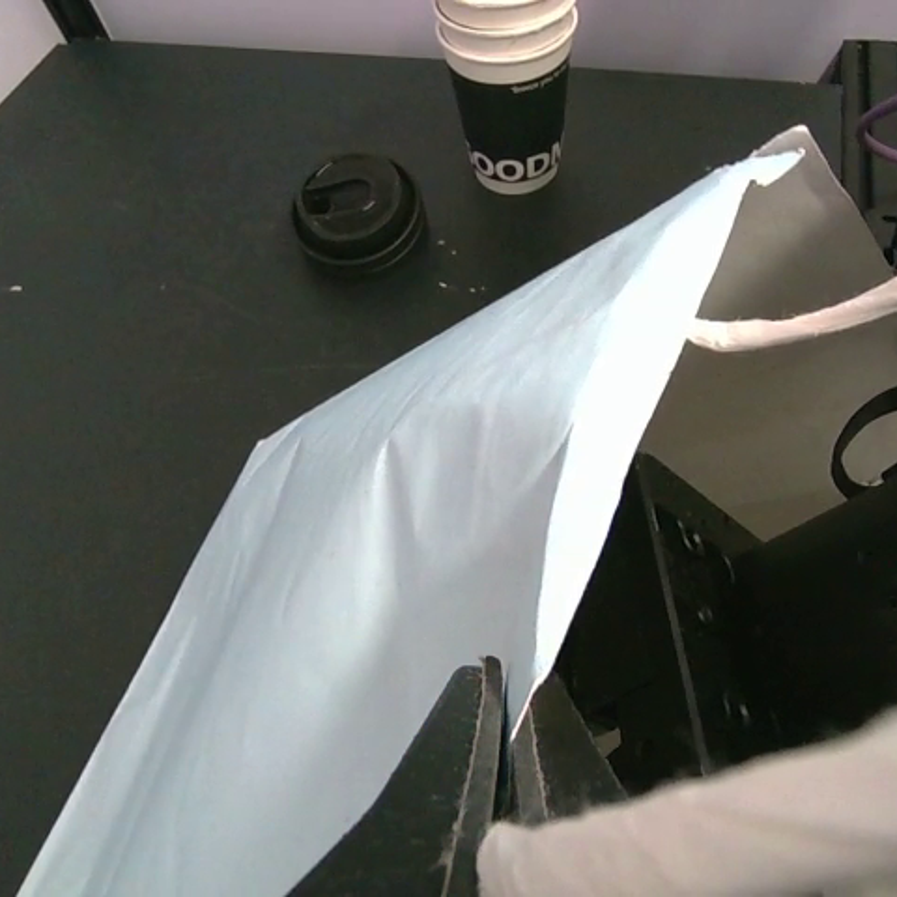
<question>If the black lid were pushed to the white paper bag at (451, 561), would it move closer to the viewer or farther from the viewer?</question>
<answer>closer</answer>
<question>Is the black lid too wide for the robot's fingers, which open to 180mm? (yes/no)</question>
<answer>no</answer>
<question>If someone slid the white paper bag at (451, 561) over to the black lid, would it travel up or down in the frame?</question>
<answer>up</answer>
